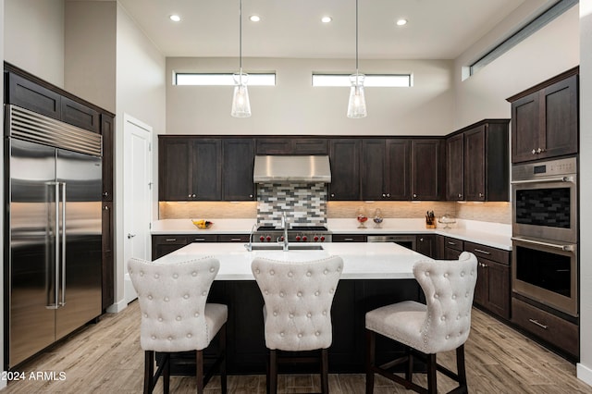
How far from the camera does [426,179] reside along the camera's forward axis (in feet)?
19.3

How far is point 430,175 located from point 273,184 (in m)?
2.47

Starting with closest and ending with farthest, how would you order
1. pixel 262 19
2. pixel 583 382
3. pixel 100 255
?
pixel 583 382 < pixel 100 255 < pixel 262 19

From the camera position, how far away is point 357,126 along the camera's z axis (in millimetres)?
6164

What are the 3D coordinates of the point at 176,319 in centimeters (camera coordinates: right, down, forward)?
(-67, 69, 212)

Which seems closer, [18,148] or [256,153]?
[18,148]

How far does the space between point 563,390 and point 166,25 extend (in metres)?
5.55

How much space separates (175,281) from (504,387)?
2.39 m

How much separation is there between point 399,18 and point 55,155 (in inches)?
163

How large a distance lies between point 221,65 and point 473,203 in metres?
4.44

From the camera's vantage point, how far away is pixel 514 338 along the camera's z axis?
3.61 meters

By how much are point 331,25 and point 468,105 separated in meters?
2.45

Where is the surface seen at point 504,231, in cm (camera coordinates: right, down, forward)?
(263, 44, 474)

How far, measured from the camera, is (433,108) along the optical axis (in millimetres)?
6207

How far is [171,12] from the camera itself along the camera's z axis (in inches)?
180

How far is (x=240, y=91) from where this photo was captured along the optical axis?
2953 millimetres

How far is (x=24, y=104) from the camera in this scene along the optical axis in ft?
9.64

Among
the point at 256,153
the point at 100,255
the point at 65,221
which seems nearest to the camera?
the point at 65,221

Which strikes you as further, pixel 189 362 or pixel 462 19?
pixel 462 19

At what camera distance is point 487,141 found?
15.1 feet

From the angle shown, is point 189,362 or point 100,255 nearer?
point 189,362

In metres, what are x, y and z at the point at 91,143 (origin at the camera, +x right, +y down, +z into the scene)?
(-2.09, -0.54, 3.83)

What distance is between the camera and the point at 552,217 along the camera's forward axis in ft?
10.4
